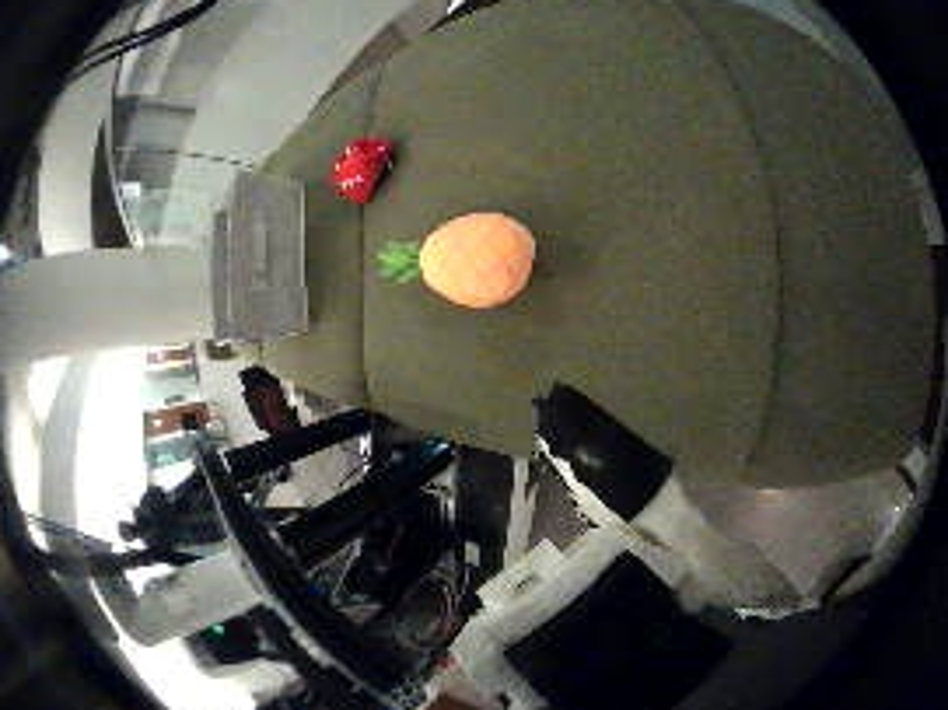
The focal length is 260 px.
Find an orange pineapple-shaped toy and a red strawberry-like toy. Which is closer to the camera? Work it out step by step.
Orange pineapple-shaped toy: pixel (477, 260), depth ≈ 20.2 cm
Red strawberry-like toy: pixel (362, 169), depth ≈ 31.7 cm
Compare the depths: 20.2 < 31.7
Answer: orange pineapple-shaped toy
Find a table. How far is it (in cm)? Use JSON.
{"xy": [669, 187], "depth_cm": 19.5}
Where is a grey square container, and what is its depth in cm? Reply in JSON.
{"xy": [257, 257], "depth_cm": 40.1}
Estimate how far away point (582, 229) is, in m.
0.245
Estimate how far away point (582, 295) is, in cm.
25.3
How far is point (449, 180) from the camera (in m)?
0.312
